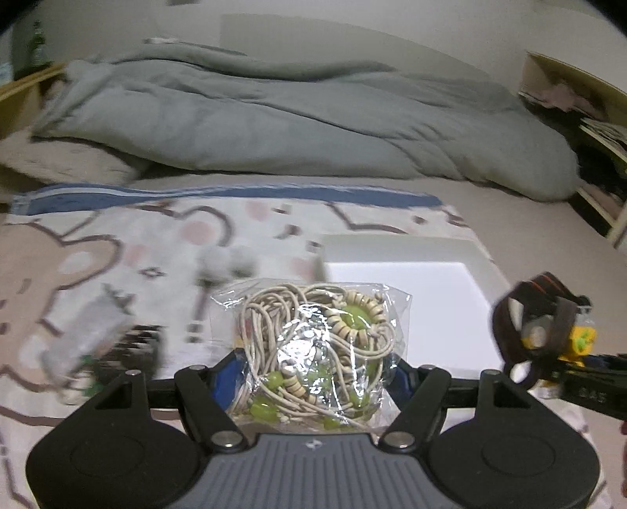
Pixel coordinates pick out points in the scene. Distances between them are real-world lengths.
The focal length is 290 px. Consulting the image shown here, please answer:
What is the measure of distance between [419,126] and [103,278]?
0.76 m

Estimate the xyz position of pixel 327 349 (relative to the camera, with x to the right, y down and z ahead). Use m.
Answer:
(0.006, 0.028, 0.129)

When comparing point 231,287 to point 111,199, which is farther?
point 111,199

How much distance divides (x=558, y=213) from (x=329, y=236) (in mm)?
978

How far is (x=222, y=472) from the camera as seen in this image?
49 millimetres

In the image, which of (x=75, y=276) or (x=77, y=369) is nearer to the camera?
(x=77, y=369)

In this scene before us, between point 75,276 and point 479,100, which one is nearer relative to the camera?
point 75,276

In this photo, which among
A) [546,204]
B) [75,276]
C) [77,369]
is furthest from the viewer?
[546,204]

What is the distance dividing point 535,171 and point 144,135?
115.5 cm

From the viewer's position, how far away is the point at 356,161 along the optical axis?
0.63 m

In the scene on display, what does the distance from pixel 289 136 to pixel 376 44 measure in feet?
2.29

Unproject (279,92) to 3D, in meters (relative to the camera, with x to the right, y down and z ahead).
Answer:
(-0.085, -0.484, 0.613)

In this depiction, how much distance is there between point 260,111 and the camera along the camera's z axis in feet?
1.91

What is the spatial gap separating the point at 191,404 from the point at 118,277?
1.203 feet

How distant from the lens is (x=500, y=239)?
56.4 centimetres

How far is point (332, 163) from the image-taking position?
615 millimetres

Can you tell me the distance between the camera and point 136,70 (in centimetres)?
50.0

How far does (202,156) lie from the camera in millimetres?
550

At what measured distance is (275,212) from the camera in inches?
17.86

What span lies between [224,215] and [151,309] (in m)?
0.19

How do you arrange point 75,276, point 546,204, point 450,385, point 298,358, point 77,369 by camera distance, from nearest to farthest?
point 450,385 → point 298,358 → point 77,369 → point 75,276 → point 546,204

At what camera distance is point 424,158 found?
67.1cm

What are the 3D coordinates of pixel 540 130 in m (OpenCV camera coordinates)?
(0.905, -0.621, 0.772)
